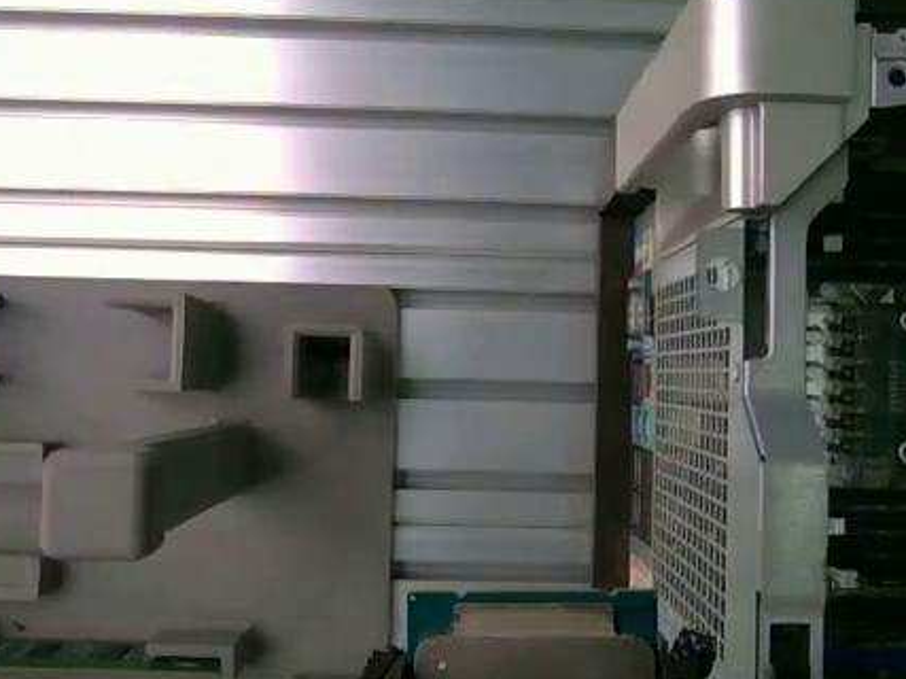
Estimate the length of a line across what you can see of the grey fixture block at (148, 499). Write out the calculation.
Physical size ≈ 2.9 cm
Edge pixels: (139, 443), (156, 548)
Size in pixels = √((156 − 139)² + (548 − 443)²) = 106 px
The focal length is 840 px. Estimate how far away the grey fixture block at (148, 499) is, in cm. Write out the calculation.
Distance from the camera = focal length × physical size / size in pixels = 840 × 2.9 / 106 = 23.0 cm
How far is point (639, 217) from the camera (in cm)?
34.5
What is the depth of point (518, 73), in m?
0.373
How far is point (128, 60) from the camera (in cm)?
37.0
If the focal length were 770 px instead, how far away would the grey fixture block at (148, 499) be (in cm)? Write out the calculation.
Distance from the camera = focal length × physical size / size in pixels = 770 × 2.9 / 106 = 21.1 cm
